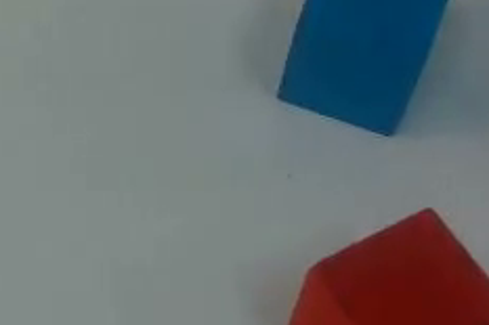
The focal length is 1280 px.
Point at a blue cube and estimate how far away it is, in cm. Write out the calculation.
Pixel: (368, 32)
Opposite edges: (302, 11), (429, 53)
Span in pixels = sqrt((429 - 302)^2 + (53 - 11)^2) = 134 px
Real span ≈ 4.9 cm
Distance from the camera = focal length * real span / span in pixels = 1280 * 4.9 / 134 = 46.8 cm
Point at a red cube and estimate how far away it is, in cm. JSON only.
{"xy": [401, 321], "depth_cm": 40.9}
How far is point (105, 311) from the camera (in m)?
0.468
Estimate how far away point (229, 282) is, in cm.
47.5
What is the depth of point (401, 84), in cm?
48.6
